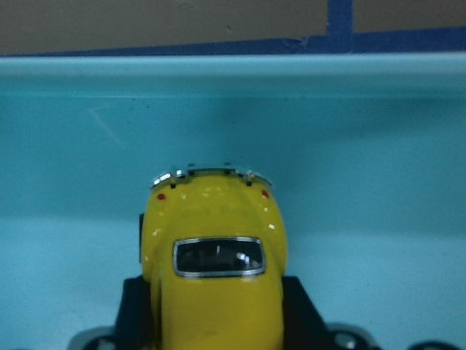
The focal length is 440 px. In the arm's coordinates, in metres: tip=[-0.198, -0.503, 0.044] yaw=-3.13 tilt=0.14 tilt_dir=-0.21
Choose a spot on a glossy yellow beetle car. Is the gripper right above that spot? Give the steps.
Glossy yellow beetle car: at (213, 242)
Spot straight below the gripper: (211, 302)
Offset right in the image ≈ 0.002 m
Offset up in the image ≈ 0.028 m
Image right, in the arm's axes = (cos(yaw), sin(yaw)) = (cos(-3.13), sin(-3.13)) = (-1.000, -0.012)
Image up, in the arm's axes = (-sin(yaw), cos(yaw)) = (0.012, -1.000)
Move = offset right × image right + offset up × image up = 0.002 × (-1.000, -0.012) + 0.028 × (0.012, -1.000) = (-0.002, -0.028) m
Goal = tip + move = (-0.198, -0.503) + (-0.002, -0.028) = (-0.200, -0.531) m
Length of the move = √((-0.002)² + (-0.028)²) = 0.028 m
Lined up (within 0.02 m)? 0.028 ≥ 0.02, so no
